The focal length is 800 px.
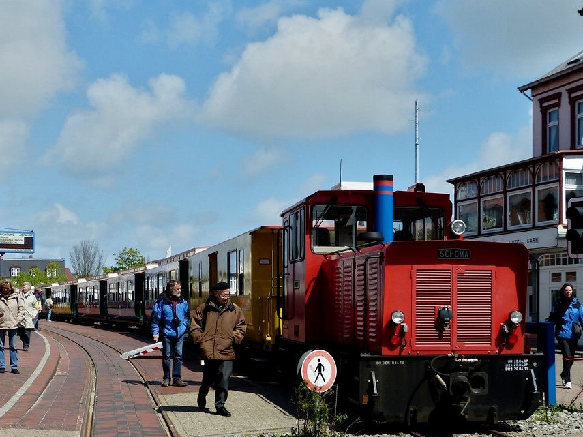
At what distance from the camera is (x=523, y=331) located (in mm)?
9761

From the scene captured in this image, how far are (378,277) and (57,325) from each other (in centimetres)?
3847

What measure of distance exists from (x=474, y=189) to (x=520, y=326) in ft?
76.0

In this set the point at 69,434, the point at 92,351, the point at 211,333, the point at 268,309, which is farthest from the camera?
the point at 92,351

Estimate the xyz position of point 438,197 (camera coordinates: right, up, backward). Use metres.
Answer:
(2.18, 0.31, -11.87)

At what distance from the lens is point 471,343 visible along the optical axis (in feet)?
31.5

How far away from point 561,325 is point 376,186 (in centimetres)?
494

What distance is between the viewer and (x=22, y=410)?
10.6 m

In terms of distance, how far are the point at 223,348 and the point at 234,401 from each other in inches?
65.3

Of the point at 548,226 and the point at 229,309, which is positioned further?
the point at 548,226

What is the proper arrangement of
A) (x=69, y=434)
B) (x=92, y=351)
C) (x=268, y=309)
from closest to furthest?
(x=69, y=434), (x=268, y=309), (x=92, y=351)

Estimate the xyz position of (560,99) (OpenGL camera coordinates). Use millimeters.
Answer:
(10232, 4536, -30431)

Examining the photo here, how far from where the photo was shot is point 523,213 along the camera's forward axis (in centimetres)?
2907

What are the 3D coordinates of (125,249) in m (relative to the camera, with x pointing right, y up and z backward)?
(-16.12, -3.04, -76.73)

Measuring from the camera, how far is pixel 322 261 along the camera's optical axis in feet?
38.9

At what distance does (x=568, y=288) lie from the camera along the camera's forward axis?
14209 millimetres

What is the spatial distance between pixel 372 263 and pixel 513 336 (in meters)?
1.91

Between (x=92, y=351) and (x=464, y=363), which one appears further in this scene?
(x=92, y=351)

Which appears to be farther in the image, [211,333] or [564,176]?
[564,176]

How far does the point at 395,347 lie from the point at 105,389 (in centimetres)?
611

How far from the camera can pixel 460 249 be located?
960 centimetres

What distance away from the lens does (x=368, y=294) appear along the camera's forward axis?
9.89 m

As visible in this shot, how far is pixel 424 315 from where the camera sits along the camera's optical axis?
31.2 ft
